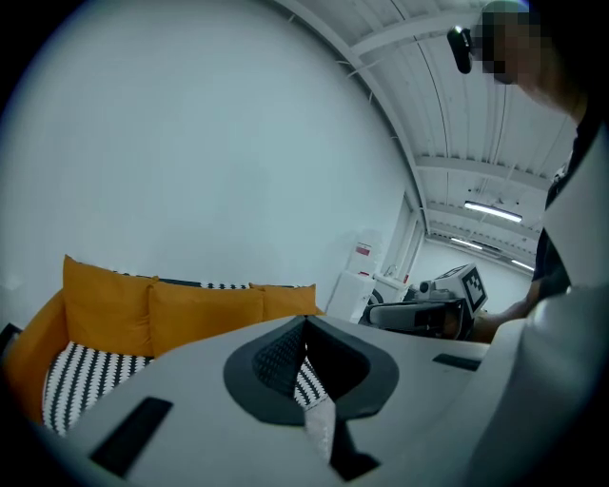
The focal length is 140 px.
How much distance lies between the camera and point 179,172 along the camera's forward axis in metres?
0.508

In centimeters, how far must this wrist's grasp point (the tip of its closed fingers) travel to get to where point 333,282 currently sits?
145.4

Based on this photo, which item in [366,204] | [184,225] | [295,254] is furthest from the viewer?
[366,204]

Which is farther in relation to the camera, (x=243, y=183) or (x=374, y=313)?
(x=243, y=183)

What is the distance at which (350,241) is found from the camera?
147.6 cm

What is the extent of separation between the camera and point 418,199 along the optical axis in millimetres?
2933

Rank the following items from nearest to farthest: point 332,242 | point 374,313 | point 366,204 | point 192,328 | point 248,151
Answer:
point 374,313
point 192,328
point 248,151
point 332,242
point 366,204

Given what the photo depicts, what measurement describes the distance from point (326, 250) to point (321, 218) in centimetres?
31.1

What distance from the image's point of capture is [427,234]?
4716 millimetres

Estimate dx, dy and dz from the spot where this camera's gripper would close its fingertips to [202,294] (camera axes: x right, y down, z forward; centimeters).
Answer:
(-46.3, 16.8, 43.7)

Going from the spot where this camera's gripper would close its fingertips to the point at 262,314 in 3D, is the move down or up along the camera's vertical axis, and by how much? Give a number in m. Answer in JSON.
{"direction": "down", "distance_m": 0.326}

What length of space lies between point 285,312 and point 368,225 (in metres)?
1.365

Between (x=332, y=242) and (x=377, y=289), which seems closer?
(x=332, y=242)

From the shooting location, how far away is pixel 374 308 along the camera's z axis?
0.535 ft

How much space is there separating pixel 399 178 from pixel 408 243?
2215 millimetres

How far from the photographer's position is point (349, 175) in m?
1.207

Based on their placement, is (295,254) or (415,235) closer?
(295,254)

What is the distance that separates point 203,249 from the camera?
0.677 meters

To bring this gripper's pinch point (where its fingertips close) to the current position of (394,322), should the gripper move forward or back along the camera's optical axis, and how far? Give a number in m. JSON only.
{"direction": "forward", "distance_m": 0.036}

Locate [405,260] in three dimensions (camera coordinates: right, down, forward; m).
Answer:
(3.110, 0.460, 3.847)

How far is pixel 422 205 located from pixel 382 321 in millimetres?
4335

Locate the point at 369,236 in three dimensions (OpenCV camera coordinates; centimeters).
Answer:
(65.9, -8.8, 136.7)

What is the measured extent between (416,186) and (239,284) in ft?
12.370

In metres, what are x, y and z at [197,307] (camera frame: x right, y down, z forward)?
(-0.464, 0.274, 0.514)

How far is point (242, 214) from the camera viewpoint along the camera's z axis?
2.496 ft

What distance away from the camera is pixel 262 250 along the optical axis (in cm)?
89.7

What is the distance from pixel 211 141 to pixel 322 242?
1027 millimetres
